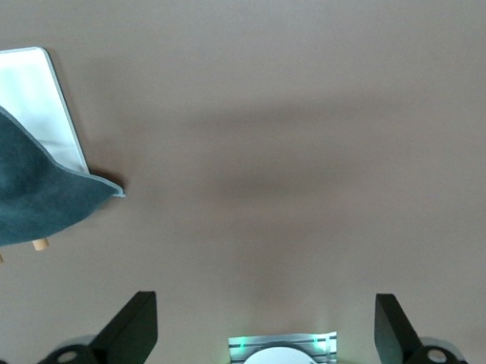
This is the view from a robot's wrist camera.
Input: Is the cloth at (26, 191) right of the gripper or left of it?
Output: left
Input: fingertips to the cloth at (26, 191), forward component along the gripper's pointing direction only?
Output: 10.6in
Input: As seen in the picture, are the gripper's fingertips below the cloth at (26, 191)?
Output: yes
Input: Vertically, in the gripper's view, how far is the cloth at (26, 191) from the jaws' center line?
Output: 0.1in up
